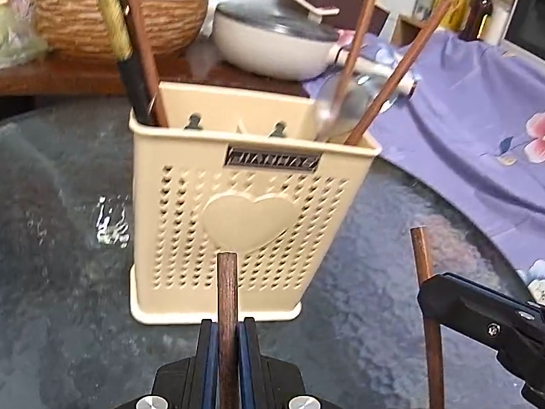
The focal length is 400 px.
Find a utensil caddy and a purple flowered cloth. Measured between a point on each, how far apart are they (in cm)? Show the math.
Utensil caddy: at (232, 186), depth ≈ 21.5 cm
Purple flowered cloth: at (506, 146), depth ≈ 72.4 cm
Offset across the image ≈ 63.9 cm
Depth offset = 72.4 − 21.5 = 50.9 cm
Distance = √(offset across the image² + depth offset²) = √(63.9² + 50.9²) = 81.7 cm
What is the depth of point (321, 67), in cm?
78.0
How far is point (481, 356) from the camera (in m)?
0.31
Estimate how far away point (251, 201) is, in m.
0.22
